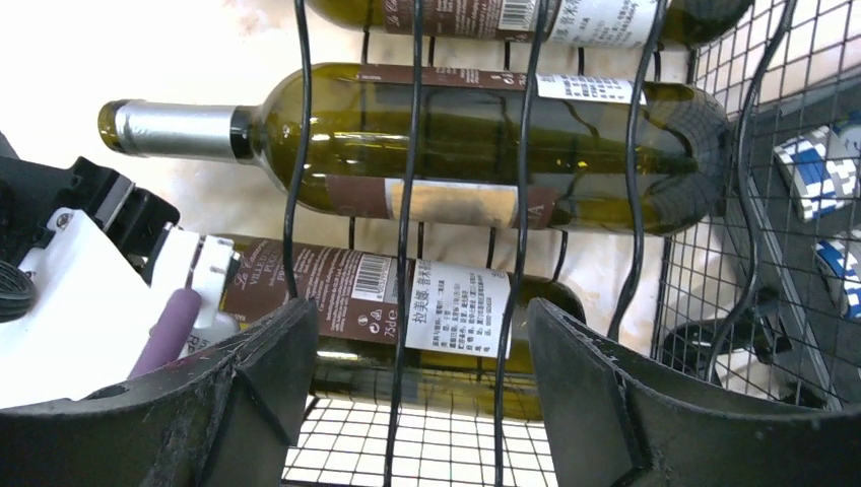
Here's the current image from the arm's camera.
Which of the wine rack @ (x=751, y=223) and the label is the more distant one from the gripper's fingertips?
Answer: the wine rack
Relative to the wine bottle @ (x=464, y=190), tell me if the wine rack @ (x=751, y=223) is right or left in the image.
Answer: right
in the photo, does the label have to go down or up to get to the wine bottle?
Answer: up
